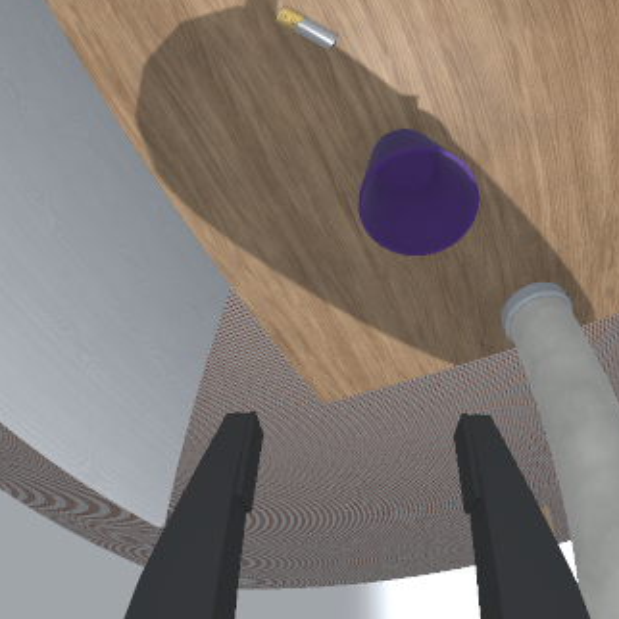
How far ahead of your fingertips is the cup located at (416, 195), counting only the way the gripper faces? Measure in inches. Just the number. 10
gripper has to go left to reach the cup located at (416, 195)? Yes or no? no
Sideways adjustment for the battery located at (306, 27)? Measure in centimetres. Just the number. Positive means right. -4
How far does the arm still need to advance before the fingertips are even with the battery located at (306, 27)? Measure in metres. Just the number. 0.27
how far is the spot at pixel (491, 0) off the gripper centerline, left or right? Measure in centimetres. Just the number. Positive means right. 11
